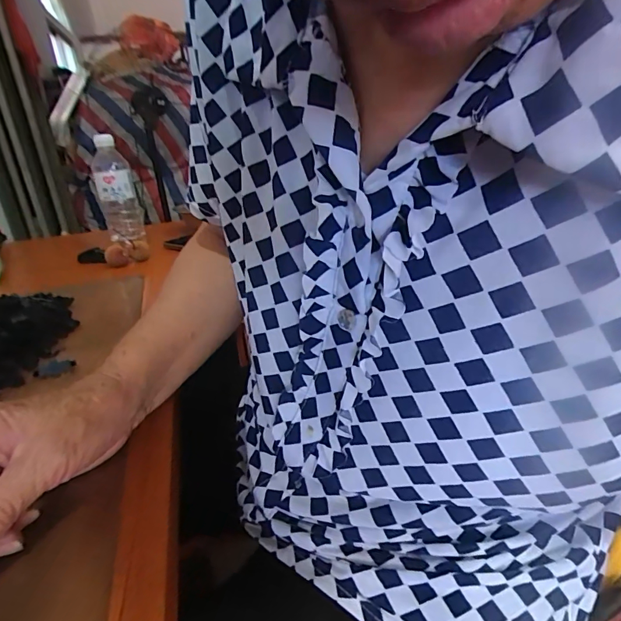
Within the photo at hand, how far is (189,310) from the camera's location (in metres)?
0.34

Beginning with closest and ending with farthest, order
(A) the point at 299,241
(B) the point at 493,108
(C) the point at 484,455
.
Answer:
(B) the point at 493,108 → (C) the point at 484,455 → (A) the point at 299,241

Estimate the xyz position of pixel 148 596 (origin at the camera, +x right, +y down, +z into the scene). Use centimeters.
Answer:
(-7.4, 13.1, 19.1)

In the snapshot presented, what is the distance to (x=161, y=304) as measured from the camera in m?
0.34

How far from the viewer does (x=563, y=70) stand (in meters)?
0.12

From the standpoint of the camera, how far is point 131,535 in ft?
0.73

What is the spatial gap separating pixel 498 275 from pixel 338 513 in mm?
200

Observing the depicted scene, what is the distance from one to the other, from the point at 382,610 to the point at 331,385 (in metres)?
0.15

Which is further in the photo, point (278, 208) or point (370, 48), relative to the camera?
point (278, 208)

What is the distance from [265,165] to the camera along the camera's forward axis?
0.836 feet

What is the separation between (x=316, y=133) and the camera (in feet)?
0.61

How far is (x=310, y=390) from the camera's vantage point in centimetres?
26.6

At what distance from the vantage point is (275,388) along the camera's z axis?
27.7 cm

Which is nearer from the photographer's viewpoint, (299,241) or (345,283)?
(345,283)

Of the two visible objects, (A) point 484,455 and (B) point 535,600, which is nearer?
(A) point 484,455

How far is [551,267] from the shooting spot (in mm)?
158

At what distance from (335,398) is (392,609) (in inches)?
5.44

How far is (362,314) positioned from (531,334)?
8.0cm

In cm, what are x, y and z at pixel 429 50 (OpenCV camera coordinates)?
(4.7, -10.2, 16.4)

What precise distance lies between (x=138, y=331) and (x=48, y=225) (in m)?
2.54

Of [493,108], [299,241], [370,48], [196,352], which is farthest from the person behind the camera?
[196,352]

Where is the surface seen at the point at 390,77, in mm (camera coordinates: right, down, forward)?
(34, -100, 179)

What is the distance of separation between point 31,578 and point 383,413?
7.63 inches
